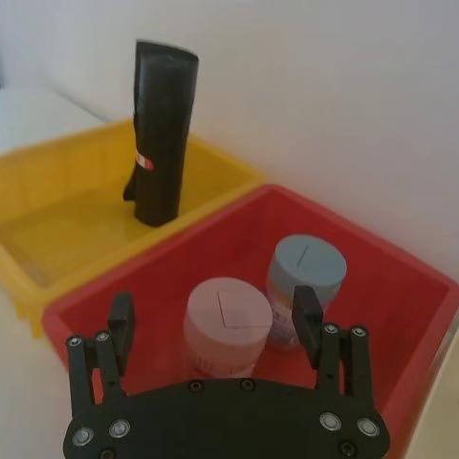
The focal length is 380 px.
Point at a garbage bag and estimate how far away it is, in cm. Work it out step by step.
Position in the image: (161, 134)
Opposite edges: (135, 132), (187, 137)
Span in the image = √((187 − 135)² + (137 − 132)²) = 52 px
Physical span ≈ 4.5 cm
Distance from the camera = focal length × physical span ÷ span in the image = 380 × 4.5 ÷ 52 = 32.9 cm
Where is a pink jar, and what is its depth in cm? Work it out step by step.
Position in the image: (226, 320)
Opposite edges: (184, 319), (267, 336)
Span in the image = √((267 − 184)² + (336 − 319)²) = 85 px
Physical span ≈ 4.5 cm
Distance from the camera = focal length × physical span ÷ span in the image = 380 × 4.5 ÷ 85 = 20.1 cm
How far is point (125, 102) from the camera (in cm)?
52.5
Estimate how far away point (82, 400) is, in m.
0.124
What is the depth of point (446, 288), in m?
0.269
